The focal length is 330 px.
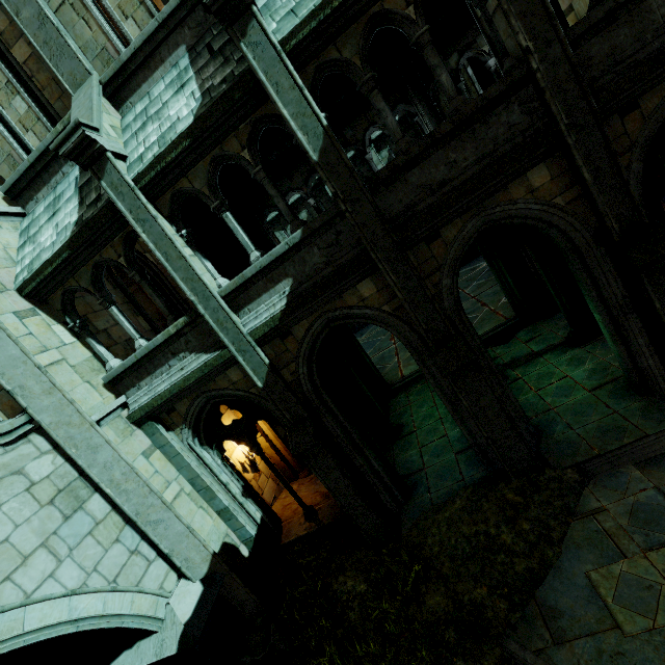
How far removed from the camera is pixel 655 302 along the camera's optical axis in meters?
5.06

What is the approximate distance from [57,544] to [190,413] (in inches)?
113

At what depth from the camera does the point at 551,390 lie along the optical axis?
7.89 metres

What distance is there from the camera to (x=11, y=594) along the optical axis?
15.0ft

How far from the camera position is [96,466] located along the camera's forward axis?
19.6 feet

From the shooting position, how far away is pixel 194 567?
6.48 metres

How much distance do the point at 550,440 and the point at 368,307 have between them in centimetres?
461

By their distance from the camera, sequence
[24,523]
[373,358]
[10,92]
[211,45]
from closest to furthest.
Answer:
[24,523], [211,45], [10,92], [373,358]

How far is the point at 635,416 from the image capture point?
6.10 m

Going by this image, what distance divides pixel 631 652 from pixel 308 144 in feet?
25.7

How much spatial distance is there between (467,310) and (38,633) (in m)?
15.2

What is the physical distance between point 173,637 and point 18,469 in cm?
386

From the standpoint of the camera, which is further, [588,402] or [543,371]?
[543,371]

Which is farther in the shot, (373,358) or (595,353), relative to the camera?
(373,358)

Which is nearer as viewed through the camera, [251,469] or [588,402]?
[588,402]

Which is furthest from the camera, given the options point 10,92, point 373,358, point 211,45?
point 373,358

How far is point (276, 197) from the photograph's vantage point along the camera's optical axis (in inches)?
231

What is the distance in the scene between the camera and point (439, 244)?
18.6 feet

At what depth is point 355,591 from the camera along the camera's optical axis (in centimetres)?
648

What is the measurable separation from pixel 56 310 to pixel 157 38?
18.6 ft

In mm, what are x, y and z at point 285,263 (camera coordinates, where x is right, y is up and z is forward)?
(-858, 1254, 6035)

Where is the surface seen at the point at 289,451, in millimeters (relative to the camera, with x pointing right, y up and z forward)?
(-1398, -3858, 10781)

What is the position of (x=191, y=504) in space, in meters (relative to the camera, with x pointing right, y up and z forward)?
(-3.13, -3.82, 7.38)
